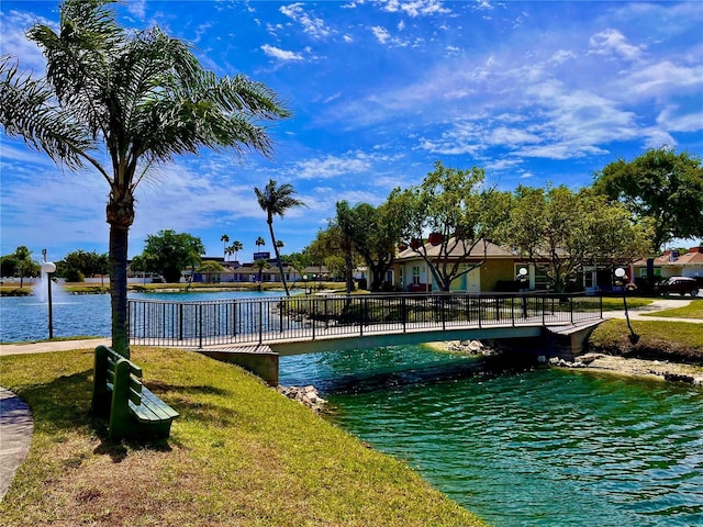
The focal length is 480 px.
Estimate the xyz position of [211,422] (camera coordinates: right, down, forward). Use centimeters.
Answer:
(-192, 218, 655)

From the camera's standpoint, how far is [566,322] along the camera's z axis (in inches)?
757

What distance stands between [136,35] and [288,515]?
8.06 metres

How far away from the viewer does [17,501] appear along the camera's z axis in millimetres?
3861

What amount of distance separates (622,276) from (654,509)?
1316cm

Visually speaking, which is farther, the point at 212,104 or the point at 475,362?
the point at 475,362

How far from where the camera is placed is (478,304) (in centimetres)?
1798

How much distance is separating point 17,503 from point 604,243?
27.3 meters

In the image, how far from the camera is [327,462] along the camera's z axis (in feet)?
18.8

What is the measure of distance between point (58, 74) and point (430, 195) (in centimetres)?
2312

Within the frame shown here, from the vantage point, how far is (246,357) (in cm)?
1187

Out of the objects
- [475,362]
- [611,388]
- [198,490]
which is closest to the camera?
[198,490]

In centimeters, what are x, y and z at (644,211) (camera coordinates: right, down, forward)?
(2339, -417, 3819)

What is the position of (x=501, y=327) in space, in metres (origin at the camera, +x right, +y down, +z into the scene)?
(5.43, 2.33, 17.30)

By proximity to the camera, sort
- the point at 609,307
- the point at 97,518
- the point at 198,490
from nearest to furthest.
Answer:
the point at 97,518 → the point at 198,490 → the point at 609,307

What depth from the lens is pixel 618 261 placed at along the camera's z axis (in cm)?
2933

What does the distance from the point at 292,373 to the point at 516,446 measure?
9.49 m

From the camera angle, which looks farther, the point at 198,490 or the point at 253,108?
the point at 253,108

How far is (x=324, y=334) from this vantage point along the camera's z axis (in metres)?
14.5

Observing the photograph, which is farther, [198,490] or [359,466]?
[359,466]

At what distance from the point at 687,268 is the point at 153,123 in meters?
58.2

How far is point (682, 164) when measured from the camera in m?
36.2

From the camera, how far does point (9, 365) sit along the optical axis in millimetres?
9562
